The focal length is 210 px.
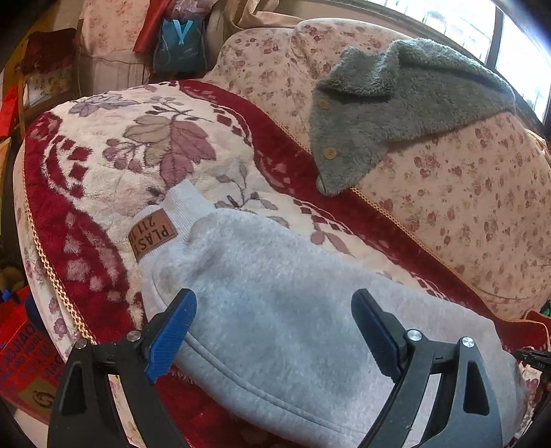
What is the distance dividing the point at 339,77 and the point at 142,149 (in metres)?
0.419

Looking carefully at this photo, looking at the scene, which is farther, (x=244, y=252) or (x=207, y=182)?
(x=207, y=182)

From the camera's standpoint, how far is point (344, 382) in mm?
129

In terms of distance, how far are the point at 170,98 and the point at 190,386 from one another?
0.482 m

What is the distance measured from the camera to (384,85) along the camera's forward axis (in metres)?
0.325

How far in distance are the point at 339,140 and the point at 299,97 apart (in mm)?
160

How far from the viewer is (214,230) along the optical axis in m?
0.161

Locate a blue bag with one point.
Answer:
(179, 41)

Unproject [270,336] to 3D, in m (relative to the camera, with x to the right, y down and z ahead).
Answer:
(-0.002, 0.079, 0.146)

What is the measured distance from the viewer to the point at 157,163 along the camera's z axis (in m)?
0.249

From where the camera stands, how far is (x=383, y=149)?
15.22 inches

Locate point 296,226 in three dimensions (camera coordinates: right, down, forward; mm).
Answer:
(37, -9, 340)

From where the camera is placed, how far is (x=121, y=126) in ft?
0.751

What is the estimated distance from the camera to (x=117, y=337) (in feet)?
0.468

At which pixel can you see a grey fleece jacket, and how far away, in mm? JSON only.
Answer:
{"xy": [396, 103], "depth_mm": 347}

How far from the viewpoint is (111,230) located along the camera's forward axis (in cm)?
19.6

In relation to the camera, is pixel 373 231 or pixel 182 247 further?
pixel 373 231

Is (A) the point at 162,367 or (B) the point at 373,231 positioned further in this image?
(B) the point at 373,231

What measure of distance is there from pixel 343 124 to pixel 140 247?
438 mm
